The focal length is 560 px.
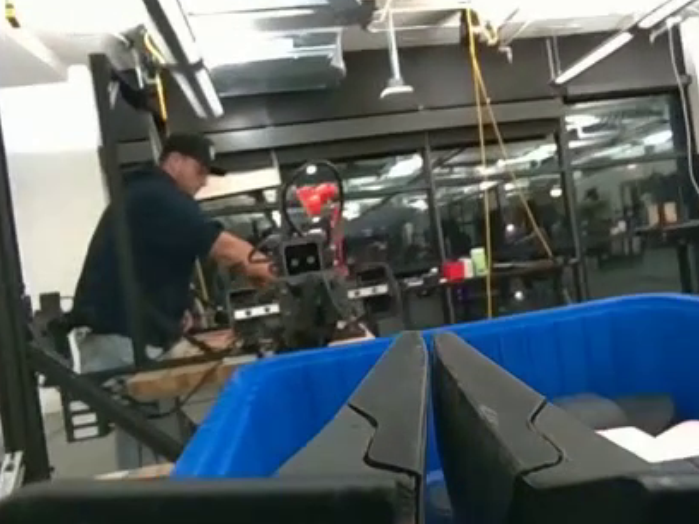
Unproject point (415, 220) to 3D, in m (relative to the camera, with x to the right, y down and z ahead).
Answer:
(0.568, -0.359, 4.754)

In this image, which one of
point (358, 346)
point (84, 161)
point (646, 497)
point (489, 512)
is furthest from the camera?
point (84, 161)

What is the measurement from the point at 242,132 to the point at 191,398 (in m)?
3.47

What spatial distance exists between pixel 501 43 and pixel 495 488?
17.408 ft

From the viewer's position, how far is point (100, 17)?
370.7cm

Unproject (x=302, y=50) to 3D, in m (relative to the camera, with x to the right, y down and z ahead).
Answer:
(-0.327, -1.492, 3.956)

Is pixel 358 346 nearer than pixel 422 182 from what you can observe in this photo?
Yes

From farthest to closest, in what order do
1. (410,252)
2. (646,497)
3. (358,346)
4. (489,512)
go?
(410,252), (358,346), (489,512), (646,497)

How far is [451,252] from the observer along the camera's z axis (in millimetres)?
4733

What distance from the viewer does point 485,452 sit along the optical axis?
0.227 feet

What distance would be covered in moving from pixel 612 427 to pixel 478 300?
3909 millimetres

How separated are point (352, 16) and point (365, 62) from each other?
128.9 cm

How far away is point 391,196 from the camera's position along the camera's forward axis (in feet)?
15.65

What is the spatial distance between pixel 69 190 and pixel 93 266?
6.506 feet

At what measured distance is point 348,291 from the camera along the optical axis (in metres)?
0.63

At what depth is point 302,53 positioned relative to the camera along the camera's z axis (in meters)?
3.97

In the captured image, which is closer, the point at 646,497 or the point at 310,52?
the point at 646,497

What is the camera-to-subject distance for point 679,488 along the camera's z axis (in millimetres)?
34

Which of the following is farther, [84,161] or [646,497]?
[84,161]

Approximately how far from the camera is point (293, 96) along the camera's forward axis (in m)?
4.78

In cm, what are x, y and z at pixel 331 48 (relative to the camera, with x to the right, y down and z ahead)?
(-12.4, -152.7, 400.3)

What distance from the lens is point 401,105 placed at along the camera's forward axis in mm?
4812

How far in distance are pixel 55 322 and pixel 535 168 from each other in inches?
158.78
